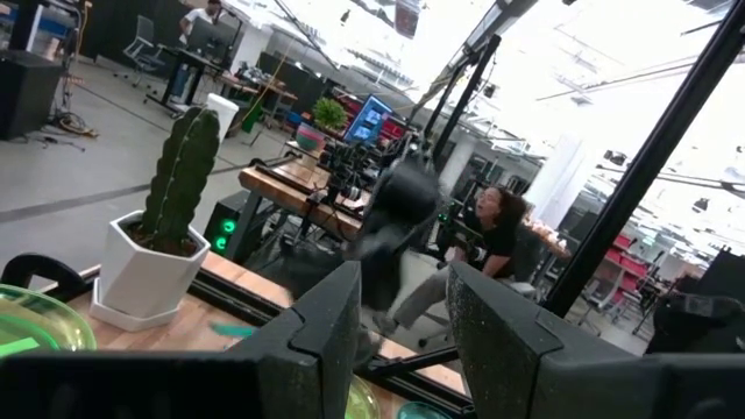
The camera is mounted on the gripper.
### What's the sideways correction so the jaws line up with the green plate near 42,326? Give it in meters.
Taken left-right from the claw, the green plate near 42,326 is located 0.279 meters left.

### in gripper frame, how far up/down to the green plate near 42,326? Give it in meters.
The TCP, moving up or down in the gripper's frame to center on the green plate near 42,326, needs to go 0.134 meters down.

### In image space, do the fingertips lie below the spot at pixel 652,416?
No.

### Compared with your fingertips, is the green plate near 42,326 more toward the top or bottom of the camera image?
The green plate near 42,326 is closer to the bottom edge than the fingertips.

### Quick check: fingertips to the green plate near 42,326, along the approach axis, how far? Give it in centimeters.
In the pointing direction, the distance still to close between the jaws and the green plate near 42,326 is 15.4 centimeters.

